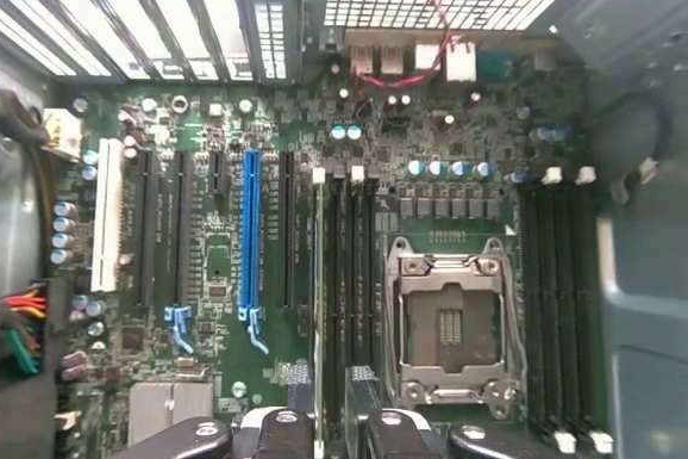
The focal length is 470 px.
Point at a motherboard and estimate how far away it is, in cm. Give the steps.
Location: (257, 241)
Edge pixels: (72, 275), (570, 247)
Size in the image = sqrt((570 - 72)**2 + (275 - 247)**2) = 499 px
Actual size ~ 29.5 cm
Distance = focal length * actual size / size in the image = 470 * 29.5 / 499 = 27.8 cm
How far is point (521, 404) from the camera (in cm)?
26.9
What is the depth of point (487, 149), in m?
0.288
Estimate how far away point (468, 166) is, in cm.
28.6
